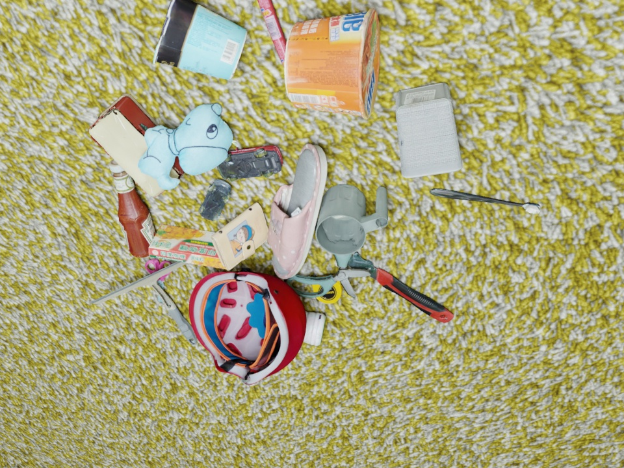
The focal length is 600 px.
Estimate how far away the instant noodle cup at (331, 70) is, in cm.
85.4
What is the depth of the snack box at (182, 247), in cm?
115.2
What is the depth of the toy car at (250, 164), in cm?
103.2
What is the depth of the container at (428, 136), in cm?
91.0
